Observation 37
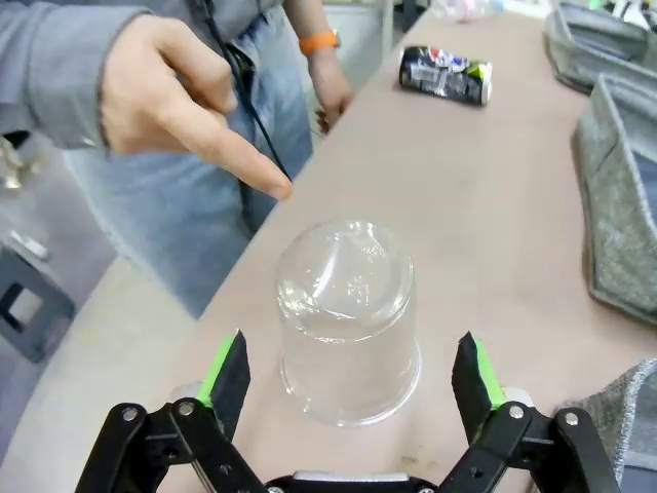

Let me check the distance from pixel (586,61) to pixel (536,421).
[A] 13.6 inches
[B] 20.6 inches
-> B
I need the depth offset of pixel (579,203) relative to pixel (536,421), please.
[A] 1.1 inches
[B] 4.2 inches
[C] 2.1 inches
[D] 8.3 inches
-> D
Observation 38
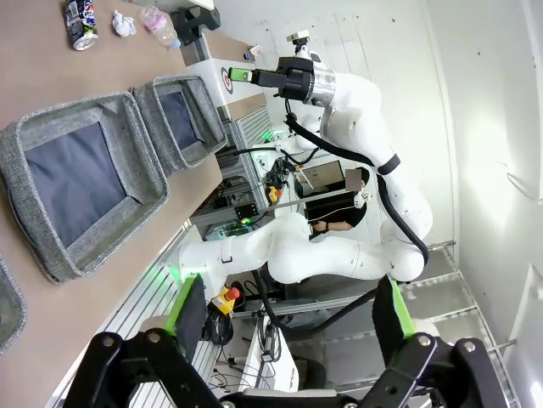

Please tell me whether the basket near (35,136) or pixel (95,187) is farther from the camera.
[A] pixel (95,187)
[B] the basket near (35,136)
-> A
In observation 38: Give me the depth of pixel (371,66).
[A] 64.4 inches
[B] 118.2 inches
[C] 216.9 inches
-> B
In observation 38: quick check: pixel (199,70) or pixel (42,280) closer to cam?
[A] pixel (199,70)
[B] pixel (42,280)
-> B
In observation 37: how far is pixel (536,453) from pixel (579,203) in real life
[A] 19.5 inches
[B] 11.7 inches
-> B
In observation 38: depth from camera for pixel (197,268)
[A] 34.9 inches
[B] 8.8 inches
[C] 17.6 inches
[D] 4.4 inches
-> A
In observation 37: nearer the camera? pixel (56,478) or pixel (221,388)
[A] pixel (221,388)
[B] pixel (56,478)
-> A
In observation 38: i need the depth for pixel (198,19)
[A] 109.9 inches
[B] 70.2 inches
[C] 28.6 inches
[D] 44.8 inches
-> A
